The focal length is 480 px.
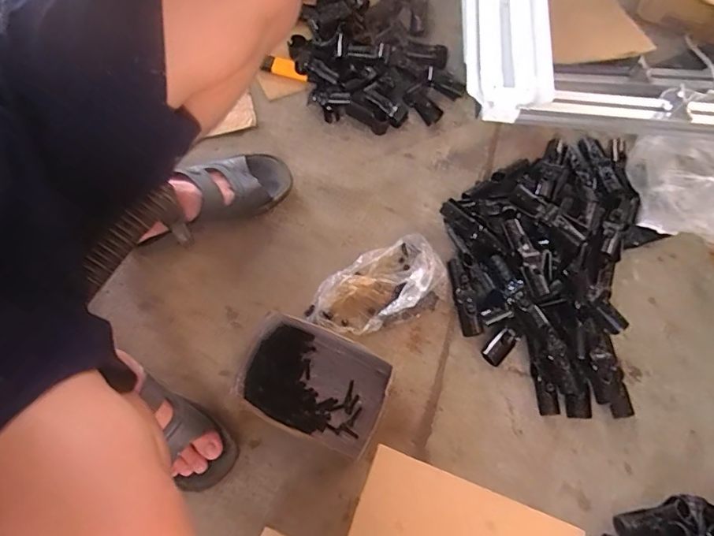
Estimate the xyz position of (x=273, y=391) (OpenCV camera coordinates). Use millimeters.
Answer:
(-122, 179, 695)

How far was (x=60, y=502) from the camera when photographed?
0.288 m

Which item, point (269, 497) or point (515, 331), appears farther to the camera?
point (515, 331)

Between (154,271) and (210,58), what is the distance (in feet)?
1.323

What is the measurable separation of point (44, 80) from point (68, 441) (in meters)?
0.379

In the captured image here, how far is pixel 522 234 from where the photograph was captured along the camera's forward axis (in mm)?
756

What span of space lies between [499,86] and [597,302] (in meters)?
0.359

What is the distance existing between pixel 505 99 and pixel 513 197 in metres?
0.158

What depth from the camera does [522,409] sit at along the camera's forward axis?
28.59 inches

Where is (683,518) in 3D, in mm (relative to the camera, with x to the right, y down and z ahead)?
(430, 330, 629)

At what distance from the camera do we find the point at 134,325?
748 millimetres

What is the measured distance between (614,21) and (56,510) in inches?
45.94

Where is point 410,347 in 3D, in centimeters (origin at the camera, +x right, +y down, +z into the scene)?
(8.3, 12.4, 74.8)

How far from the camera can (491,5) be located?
2.514ft

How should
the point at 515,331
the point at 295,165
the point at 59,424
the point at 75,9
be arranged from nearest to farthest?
the point at 59,424, the point at 75,9, the point at 515,331, the point at 295,165

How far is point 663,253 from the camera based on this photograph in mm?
825

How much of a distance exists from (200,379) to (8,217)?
1.205 ft

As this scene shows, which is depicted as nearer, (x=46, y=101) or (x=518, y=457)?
(x=46, y=101)

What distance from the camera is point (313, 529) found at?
2.151ft

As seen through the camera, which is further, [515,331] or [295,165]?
[295,165]

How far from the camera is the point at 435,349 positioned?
0.747 m

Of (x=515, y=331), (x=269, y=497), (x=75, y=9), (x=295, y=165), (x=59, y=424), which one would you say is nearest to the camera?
(x=59, y=424)

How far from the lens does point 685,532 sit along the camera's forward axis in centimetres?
61.8
